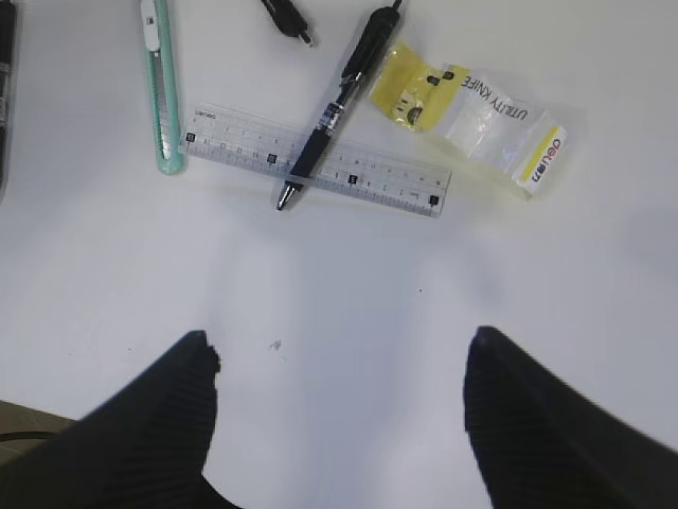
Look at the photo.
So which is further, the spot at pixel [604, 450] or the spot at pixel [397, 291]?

The spot at pixel [397, 291]

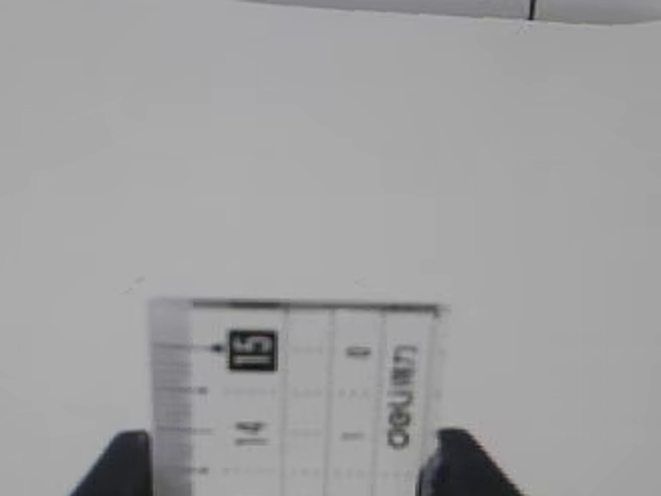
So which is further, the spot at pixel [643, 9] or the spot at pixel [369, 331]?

The spot at pixel [643, 9]

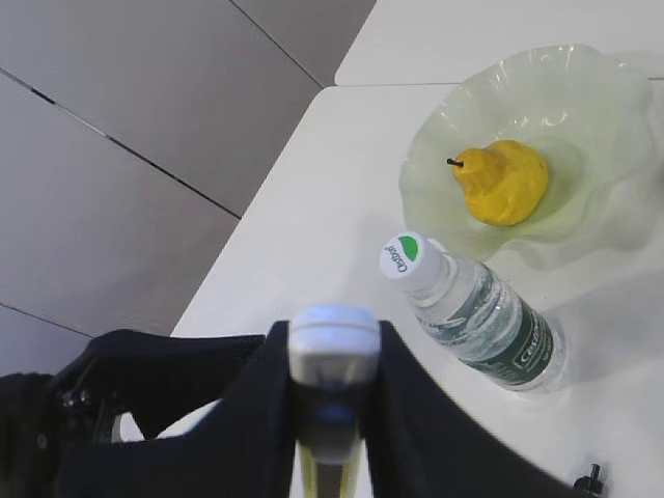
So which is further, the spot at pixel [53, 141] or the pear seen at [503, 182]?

The spot at pixel [53, 141]

